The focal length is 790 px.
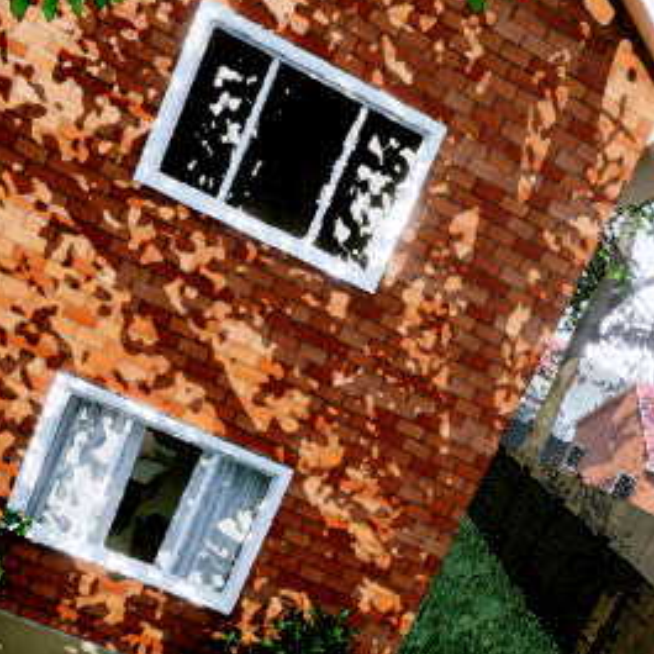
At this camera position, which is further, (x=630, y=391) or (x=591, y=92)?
(x=630, y=391)

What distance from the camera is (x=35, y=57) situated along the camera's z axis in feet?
21.5

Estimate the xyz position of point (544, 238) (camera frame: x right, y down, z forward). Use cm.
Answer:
(180, -70, 656)

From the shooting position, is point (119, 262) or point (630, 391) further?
point (630, 391)

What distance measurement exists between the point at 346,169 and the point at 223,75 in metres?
1.15

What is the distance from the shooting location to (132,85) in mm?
6549

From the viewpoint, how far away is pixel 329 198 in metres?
6.57

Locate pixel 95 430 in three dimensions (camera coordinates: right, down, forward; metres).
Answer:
(-1.90, 0.90, 6.78)

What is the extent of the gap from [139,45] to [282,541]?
156 inches

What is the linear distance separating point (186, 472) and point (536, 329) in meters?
7.86

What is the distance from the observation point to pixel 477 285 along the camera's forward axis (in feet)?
21.6

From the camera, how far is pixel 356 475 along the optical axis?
21.8ft

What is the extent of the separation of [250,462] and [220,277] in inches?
59.4

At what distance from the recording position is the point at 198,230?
658 cm

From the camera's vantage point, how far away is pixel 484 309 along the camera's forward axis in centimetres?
658

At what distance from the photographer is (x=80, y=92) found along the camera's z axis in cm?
655

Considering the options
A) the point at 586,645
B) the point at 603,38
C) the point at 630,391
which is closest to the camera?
the point at 603,38

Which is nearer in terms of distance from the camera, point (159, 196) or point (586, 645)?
point (159, 196)

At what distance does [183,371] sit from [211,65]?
235 centimetres

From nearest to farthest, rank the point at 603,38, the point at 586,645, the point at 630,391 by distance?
the point at 603,38 → the point at 586,645 → the point at 630,391

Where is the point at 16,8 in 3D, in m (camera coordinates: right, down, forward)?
(-1.37, -1.38, 4.11)

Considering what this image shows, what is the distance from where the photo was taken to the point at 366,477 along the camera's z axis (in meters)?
6.63

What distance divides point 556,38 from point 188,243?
10.8 ft
